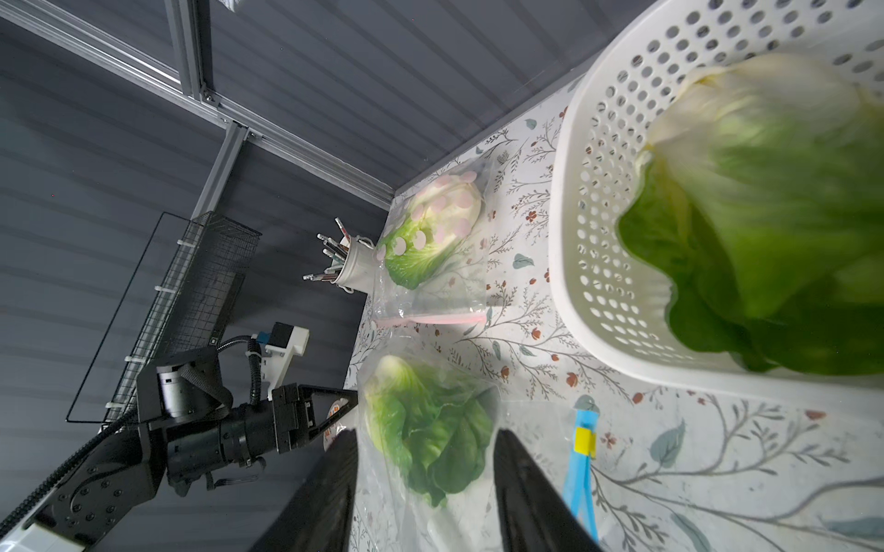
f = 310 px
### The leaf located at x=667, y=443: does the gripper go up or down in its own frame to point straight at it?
down

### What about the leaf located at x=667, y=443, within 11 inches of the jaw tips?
yes

